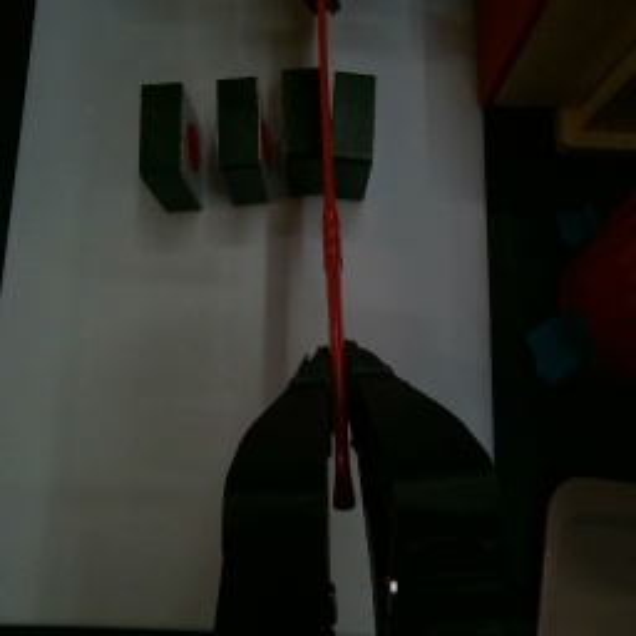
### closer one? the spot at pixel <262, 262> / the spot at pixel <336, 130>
the spot at pixel <336, 130>

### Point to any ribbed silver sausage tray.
not in view

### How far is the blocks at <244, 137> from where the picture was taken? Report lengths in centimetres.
16.1 cm

